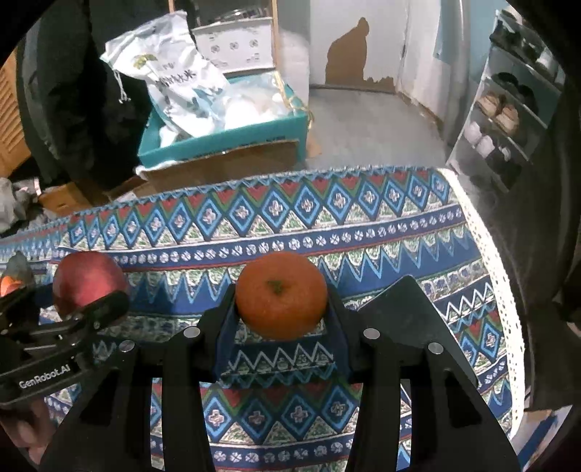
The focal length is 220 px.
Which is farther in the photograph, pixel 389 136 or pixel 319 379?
pixel 389 136

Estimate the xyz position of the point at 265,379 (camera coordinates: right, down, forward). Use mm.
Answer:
(-14, 126, 165)

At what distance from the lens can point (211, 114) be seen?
40.6 centimetres

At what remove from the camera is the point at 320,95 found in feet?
4.04

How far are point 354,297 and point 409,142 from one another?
108.4 centimetres

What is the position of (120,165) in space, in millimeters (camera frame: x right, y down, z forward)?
(-560, -243, 606)

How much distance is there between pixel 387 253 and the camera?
219mm

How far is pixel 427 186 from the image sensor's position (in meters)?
0.23

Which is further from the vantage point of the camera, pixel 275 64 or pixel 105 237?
pixel 275 64

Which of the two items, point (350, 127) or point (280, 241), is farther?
point (350, 127)

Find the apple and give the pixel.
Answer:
[87, 280]

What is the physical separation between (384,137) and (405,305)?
102.8cm

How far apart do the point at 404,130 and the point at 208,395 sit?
4.427 feet

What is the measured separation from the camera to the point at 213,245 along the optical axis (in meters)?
0.23

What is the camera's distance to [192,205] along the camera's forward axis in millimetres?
238

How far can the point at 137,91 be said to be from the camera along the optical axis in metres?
0.37

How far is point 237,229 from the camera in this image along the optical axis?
23.1 centimetres

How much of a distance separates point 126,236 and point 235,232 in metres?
0.14
